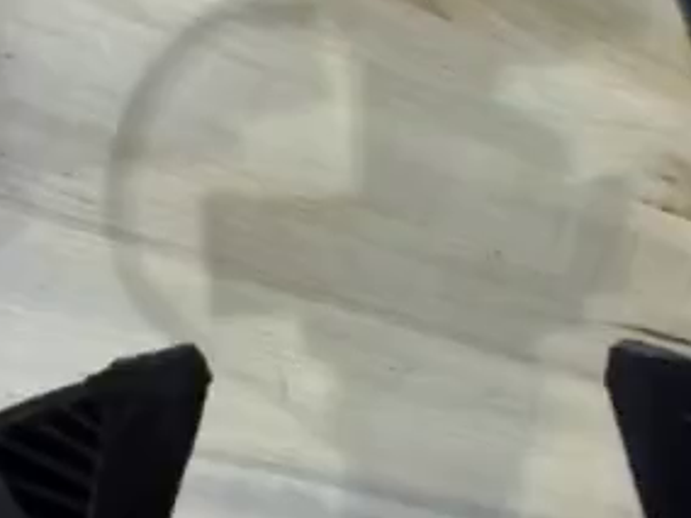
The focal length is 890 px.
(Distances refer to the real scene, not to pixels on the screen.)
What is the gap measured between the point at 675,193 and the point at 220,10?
22.4 cm

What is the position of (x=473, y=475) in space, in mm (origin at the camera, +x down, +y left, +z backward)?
(109, -65, -441)

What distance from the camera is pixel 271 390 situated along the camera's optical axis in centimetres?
41.8

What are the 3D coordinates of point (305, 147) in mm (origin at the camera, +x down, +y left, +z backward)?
(-49, 17, -393)

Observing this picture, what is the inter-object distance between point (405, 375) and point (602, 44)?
17.6 centimetres

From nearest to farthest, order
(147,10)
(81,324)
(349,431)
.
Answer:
1. (147,10)
2. (81,324)
3. (349,431)

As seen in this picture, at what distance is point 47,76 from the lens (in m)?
0.375

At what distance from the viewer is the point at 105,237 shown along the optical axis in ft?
1.289

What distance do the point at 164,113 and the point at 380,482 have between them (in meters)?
0.203

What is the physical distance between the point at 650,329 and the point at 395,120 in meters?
0.165

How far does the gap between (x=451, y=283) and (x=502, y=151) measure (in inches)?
2.55

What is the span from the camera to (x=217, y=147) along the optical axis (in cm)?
38.9

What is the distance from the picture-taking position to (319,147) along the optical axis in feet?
1.292

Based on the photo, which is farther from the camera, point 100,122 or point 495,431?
point 495,431

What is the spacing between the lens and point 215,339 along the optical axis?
409 millimetres

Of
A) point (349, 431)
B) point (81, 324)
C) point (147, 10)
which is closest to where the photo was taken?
point (147, 10)

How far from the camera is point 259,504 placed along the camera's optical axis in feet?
1.415

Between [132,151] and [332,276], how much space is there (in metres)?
0.102

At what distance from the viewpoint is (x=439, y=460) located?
437 millimetres

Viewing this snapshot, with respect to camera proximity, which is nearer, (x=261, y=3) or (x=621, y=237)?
(x=261, y=3)

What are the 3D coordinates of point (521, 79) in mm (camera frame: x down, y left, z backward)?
(-80, -79, -397)

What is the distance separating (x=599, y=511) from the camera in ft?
1.491
